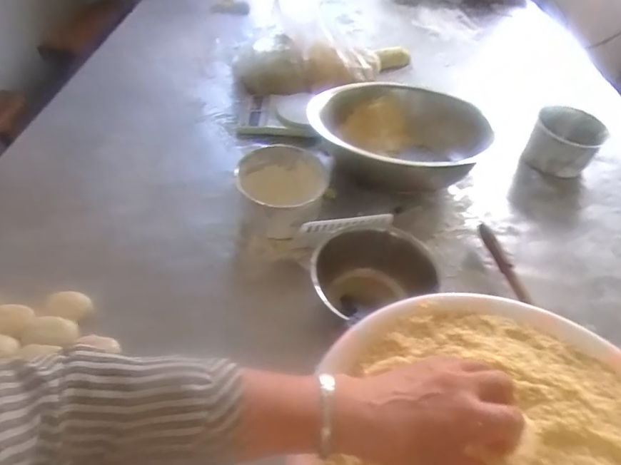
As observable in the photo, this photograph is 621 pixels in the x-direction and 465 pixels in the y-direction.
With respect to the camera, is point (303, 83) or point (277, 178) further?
point (303, 83)

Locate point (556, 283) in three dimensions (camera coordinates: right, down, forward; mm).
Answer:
(406, 84, 721)

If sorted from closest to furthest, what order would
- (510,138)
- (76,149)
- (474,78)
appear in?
(76,149) → (474,78) → (510,138)

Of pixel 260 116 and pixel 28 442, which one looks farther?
pixel 260 116

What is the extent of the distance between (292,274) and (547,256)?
45.1cm

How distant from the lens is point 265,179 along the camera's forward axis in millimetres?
771

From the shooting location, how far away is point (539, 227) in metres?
0.820

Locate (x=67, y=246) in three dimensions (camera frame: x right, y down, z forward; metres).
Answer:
(-0.389, 0.022, 0.700)

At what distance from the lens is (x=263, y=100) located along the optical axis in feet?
3.208

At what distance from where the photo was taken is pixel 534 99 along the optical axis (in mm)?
1653

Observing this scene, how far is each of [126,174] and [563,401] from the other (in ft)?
2.529

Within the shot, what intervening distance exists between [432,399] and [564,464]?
0.538 ft

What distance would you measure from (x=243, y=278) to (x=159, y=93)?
52.5 cm

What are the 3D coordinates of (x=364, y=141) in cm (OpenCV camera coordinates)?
(11.8, -19.9, 95.5)

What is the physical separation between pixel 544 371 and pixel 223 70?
3.227 feet

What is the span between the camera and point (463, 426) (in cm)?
31.9

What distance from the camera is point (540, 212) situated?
33.81 inches

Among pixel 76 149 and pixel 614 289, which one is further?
pixel 76 149

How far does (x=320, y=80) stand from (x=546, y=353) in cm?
79.6

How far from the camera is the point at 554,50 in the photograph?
5.214ft

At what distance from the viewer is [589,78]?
169.4 centimetres

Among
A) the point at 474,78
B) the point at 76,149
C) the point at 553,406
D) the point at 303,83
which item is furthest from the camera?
the point at 474,78

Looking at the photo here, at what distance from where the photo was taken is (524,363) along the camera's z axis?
0.459 meters
